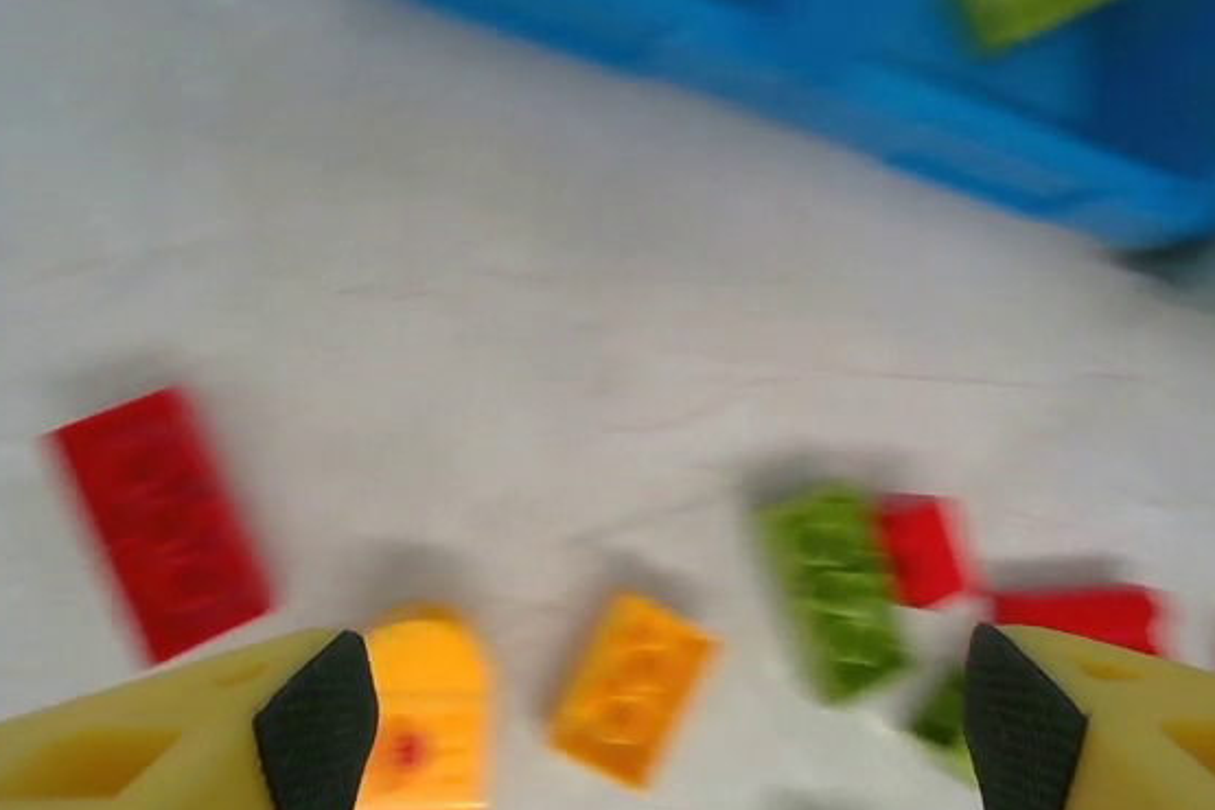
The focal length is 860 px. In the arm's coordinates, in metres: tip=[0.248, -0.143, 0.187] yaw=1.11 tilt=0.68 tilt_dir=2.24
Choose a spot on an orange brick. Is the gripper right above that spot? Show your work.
Orange brick: pixel (629, 686)
Spot straight below the gripper: (474, 549)
Offset right in the picture: about 0.041 m
Offset up in the picture: about -0.039 m
Picture right, in the arm's axes = (cos(yaw), sin(yaw)) = (cos(1.11), sin(1.11)) = (0.445, 0.896)
Picture up, in the arm's axes = (-sin(yaw), cos(yaw)) = (-0.896, 0.445)
Move = offset right * picture right + offset up * picture up = 0.041 * (0.445, 0.896) + (-0.039) * (-0.896, 0.445) = (0.053, 0.019) m
Target = tip + move = (0.248, -0.143) + (0.053, 0.019) = (0.301, -0.124) m
Length of the move = sqrt(0.053^2 + 0.019^2) = 0.056 m
Lined up (within 0.02 m)? 0.056 >= 0.02, so no
